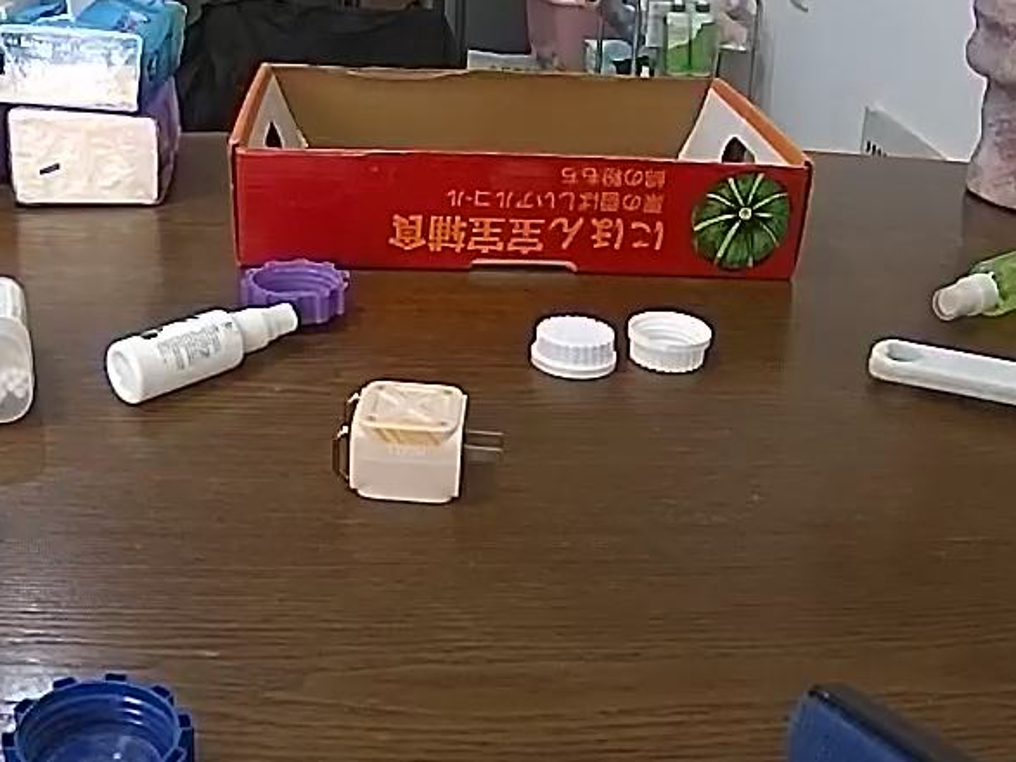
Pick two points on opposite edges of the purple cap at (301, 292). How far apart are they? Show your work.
Real size ≈ 5.2 cm
Edge pixels: (241, 292), (347, 292)
Size in the image = 347 - 241 = 106 px
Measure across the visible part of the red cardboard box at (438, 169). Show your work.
Real size ≈ 31.7 cm
Edge pixels: (232, 165), (810, 178)
Size in the image = √((810 - 232)² + (178 - 165)²) = 578 px
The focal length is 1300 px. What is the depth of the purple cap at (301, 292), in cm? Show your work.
Distance = focal length · real size / size in the image = 1300 · 5.2 / 106 = 63.8 cm
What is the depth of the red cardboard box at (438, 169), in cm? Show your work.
Distance = focal length · real size / size in the image = 1300 · 31.7 / 578 = 71.3 cm
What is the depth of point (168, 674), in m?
0.396
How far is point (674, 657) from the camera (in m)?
0.406
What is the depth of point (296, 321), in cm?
60.9
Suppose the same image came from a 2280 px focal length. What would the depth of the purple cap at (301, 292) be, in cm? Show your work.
Distance = focal length · real size / size in the image = 2280 · 5.2 / 106 = 111.8 cm
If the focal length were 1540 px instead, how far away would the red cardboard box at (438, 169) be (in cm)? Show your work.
Distance = focal length · real size / size in the image = 1540 · 31.7 / 578 = 84.5 cm
